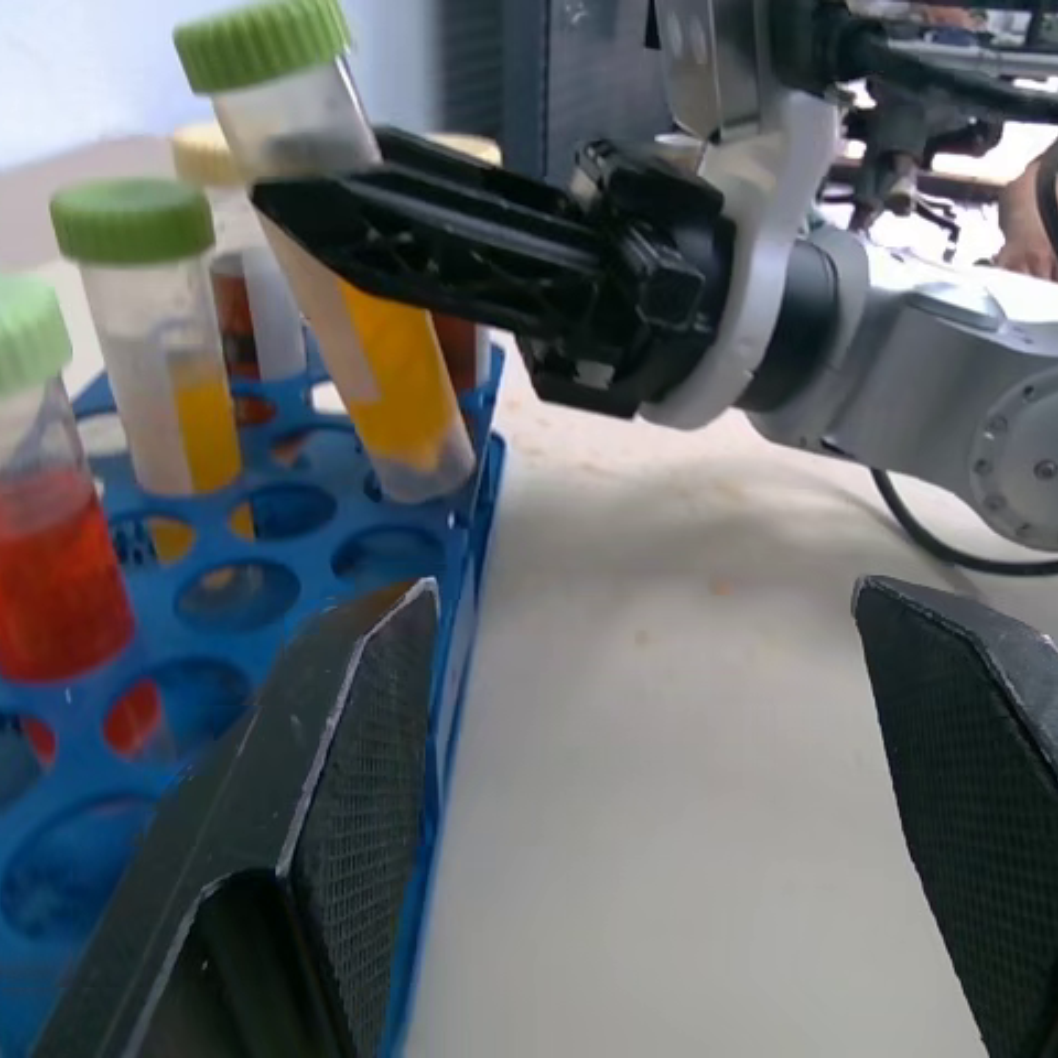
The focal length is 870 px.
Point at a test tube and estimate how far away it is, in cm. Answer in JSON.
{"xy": [137, 236], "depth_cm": 19.2}
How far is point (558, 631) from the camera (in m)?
0.261
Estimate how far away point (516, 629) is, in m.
0.262
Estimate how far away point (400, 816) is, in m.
0.085
